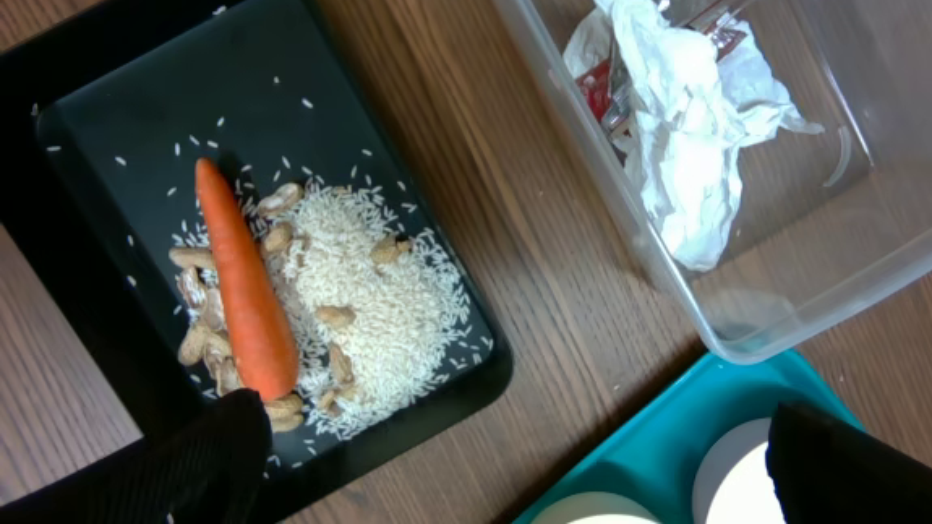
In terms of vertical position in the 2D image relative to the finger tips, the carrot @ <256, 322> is further up.
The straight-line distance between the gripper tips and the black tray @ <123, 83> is 32 cm.
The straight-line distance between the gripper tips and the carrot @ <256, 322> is 23 cm.
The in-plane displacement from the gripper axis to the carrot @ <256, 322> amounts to 14 cm to the left and 9 cm down.
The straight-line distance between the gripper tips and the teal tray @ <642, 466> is 27 cm.
